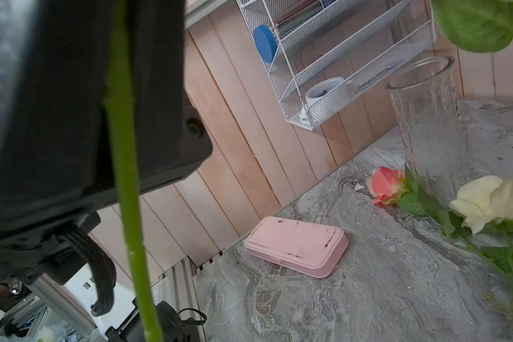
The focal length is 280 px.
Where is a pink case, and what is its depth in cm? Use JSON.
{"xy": [305, 246], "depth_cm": 49.0}
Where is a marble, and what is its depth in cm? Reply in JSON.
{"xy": [409, 318], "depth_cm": 34.4}
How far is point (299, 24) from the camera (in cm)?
55.1
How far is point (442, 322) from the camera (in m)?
0.323
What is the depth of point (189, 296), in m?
0.615
